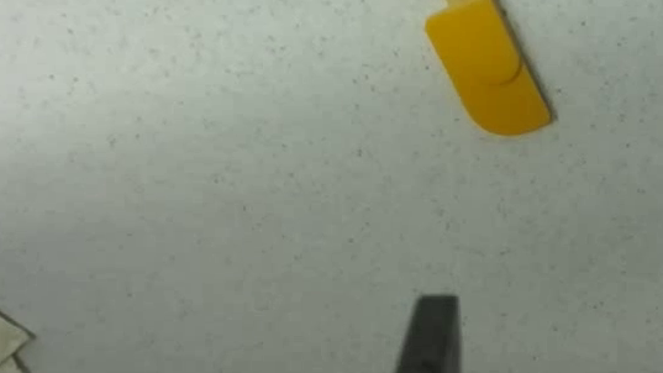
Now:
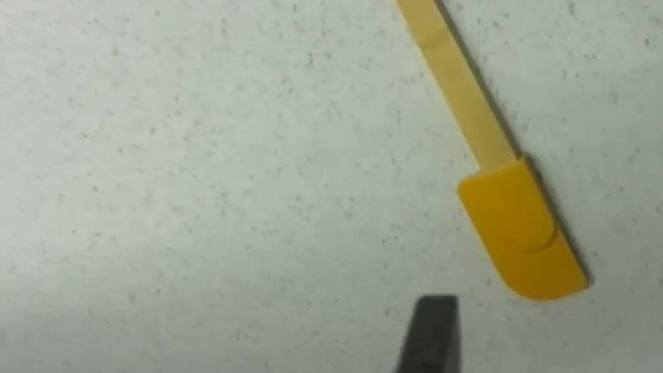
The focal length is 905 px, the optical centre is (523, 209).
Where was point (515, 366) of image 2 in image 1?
[484, 204]
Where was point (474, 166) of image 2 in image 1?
[441, 2]
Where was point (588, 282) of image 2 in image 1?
[552, 118]
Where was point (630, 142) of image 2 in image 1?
out of view
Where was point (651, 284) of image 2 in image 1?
[612, 120]
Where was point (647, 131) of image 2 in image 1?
out of view
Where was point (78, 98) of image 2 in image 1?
out of view
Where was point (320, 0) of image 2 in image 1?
out of view
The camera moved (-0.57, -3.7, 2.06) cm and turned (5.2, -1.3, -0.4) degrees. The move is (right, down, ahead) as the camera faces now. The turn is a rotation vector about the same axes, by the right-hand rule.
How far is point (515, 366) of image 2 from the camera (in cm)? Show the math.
Same point in image 1: (484, 204)
Lens distortion: small
Corrected for the turn = (484, 204) rotated by (-5.2, 1.3, 0.4) degrees = (504, 286)
Shift in y = 286 − 366 = -80 px
Pixels from centre = 286 − 209 = 77 px
Depth = (focal length × move down − pixels from centre × move ahead) / shift = (905 × (-3.7) − 77 × 2.06) / (-80) = (-3348.5 − 158.62) / (-80) = -3507.12 / (-80) = 43.8 cm
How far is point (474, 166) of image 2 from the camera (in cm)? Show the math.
Same point in image 1: (441, 2)
Lens distortion: small
Corrected for the turn = (441, 2) rotated by (-5.2, 1.3, 0.4) degrees = (464, 87)
Shift in y = 87 − 166 = -79 px
Pixels from centre = 87 − 209 = -122 px
Depth = (focal length × move down − pixels from centre × move ahead) / shift = (905 × (-3.7) − (-122) × 2.06) / (-79) = (-3348.5 − (-251.32)) / (-79) = -3097.18 / (-79) = 39.2 cm
